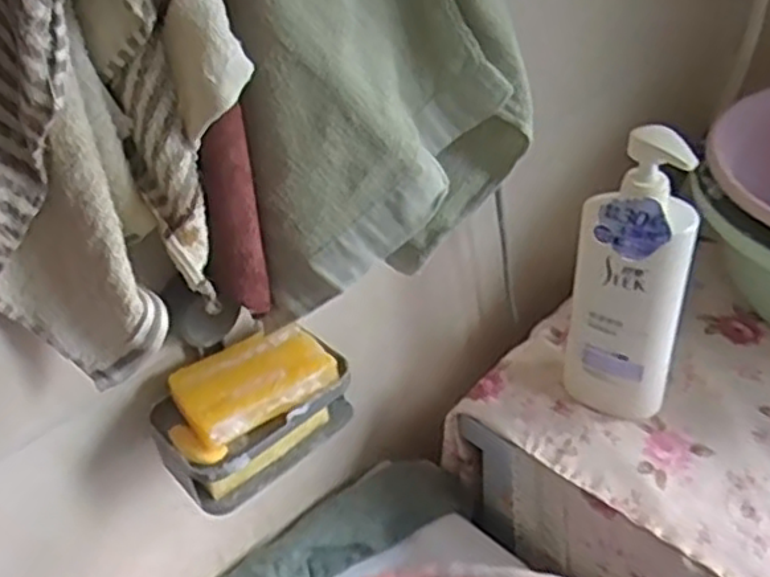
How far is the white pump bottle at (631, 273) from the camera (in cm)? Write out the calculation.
Edge pixels: (659, 124), (601, 414)
Real size ≈ 24.5 cm
Size in the image = √((659 − 601)² + (414 − 124)²) = 296 px
Focal length ≈ 810 px
Depth = focal length × real size / size in the image = 810 × 24.5 / 296 = 67.0 cm
